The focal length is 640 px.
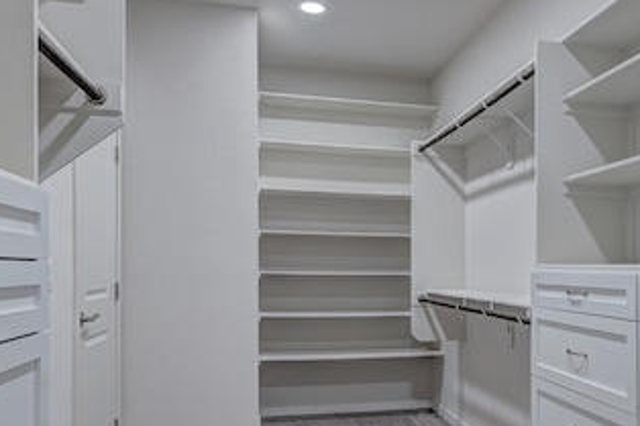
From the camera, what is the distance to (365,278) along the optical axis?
469cm

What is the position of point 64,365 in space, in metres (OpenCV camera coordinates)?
(-0.99, 0.61, 2.65)

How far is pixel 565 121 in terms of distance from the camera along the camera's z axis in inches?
87.5

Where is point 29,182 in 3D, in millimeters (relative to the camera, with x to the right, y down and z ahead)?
(-553, -53, 1352)

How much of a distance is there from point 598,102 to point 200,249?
2.38 m

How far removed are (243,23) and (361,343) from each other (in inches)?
90.2

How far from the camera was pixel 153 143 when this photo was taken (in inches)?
150

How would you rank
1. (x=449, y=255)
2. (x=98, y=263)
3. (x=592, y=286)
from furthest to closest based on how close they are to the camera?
(x=449, y=255) > (x=98, y=263) > (x=592, y=286)

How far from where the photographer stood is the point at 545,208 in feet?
7.11

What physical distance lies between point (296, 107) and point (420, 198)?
3.76 ft

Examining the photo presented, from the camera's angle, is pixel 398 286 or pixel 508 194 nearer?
pixel 508 194

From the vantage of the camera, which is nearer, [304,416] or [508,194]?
[508,194]

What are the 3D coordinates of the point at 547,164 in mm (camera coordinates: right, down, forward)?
(802, -173, 2184)

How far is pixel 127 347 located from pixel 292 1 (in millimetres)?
2143

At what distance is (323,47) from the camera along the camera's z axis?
4.46 meters

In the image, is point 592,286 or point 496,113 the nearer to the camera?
point 592,286

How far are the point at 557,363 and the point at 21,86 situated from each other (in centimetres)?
164

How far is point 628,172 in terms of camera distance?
196 cm

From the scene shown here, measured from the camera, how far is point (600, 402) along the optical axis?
5.56ft

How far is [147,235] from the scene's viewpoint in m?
3.77

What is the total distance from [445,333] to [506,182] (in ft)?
3.60

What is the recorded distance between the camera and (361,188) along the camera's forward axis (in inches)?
184

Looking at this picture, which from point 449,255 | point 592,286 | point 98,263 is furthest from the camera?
point 449,255
